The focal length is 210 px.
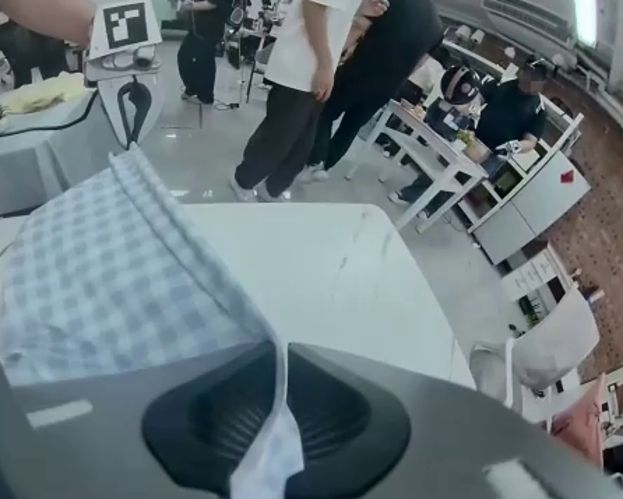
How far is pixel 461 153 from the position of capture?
1.232 meters

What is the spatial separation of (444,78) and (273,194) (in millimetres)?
1392

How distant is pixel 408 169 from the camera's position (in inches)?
111.59

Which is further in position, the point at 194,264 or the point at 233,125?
the point at 233,125

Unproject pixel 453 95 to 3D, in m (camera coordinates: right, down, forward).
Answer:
(0.919, -0.940, 1.017)

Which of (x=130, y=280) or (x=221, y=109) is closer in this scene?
(x=130, y=280)

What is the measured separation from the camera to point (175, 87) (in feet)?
6.208

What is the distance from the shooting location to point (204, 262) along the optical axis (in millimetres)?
178

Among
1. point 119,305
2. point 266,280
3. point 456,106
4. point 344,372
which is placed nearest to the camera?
point 344,372

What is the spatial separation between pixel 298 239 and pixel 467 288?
2.195m

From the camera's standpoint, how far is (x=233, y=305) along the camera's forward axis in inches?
6.70

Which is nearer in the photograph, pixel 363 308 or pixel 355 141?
pixel 363 308

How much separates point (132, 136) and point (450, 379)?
534 mm

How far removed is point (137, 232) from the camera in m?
0.164

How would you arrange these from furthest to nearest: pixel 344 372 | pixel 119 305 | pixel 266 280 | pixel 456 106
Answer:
pixel 456 106
pixel 266 280
pixel 119 305
pixel 344 372

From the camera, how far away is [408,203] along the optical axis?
7.111 ft

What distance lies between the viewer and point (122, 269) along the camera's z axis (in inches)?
5.58

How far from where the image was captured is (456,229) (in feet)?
7.829

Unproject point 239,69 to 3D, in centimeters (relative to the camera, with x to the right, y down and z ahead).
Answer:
(-127.2, -340.1, 302.9)

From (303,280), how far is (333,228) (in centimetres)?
9.6

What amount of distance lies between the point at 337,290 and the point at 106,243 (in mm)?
243

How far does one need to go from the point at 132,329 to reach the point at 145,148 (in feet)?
5.827

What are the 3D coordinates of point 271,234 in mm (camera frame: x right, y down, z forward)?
(-46, -18, 241)
